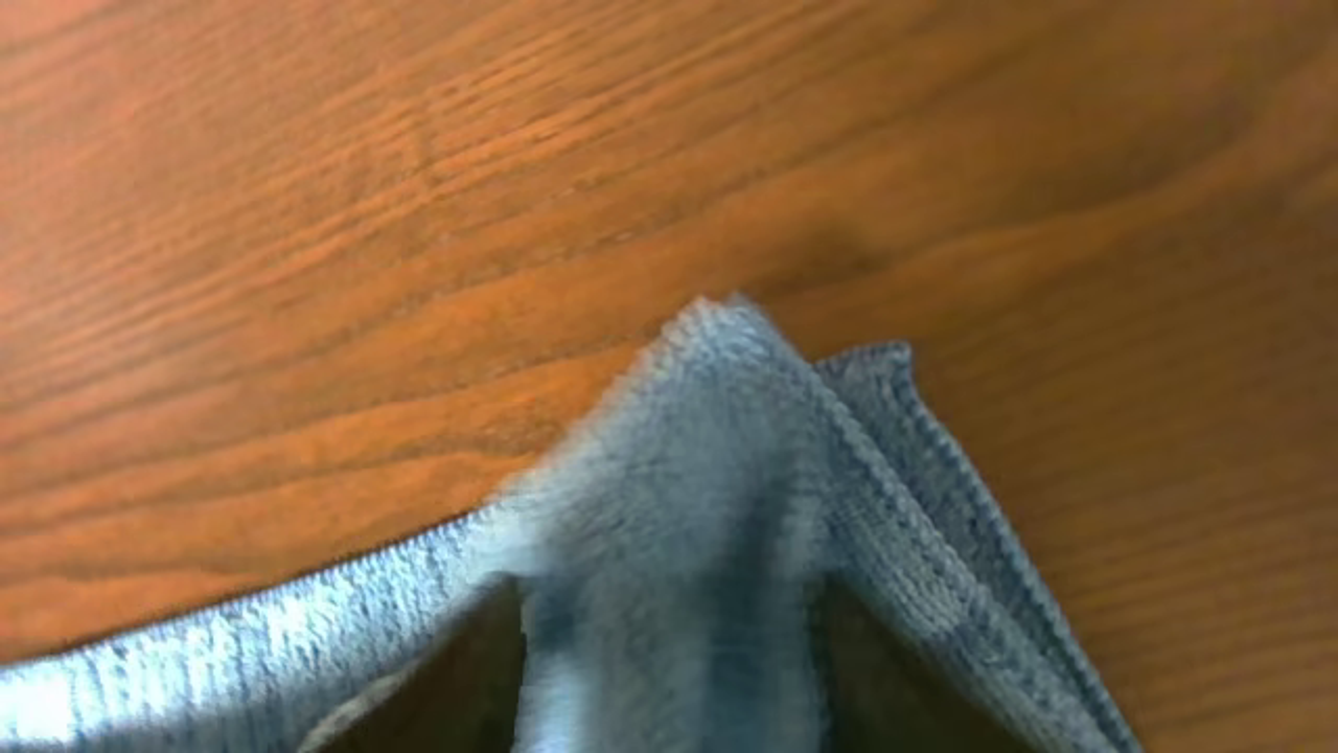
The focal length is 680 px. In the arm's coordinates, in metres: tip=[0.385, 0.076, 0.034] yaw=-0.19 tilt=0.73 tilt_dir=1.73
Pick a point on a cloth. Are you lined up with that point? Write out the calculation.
Cloth: at (759, 471)
Going straight down, the gripper lands at: (722, 601)
Offset right in the picture: about 0.008 m
Offset up in the picture: about 0.025 m
Picture right, in the arm's axes = (cos(yaw), sin(yaw)) = (cos(-0.19), sin(-0.19)) = (0.982, -0.189)
Picture up, in the arm's axes = (-sin(yaw), cos(yaw)) = (0.189, 0.982)
Move = offset right * picture right + offset up * picture up = 0.008 * (0.982, -0.189) + 0.025 * (0.189, 0.982) = (0.013, 0.023) m
Target = tip + move = (0.385, 0.076) + (0.013, 0.023) = (0.398, 0.099) m
Length of the move = sqrt(0.013^2 + 0.023^2) = 0.026 m
Lined up (within 0.02 m)? 0.026 >= 0.02, so no
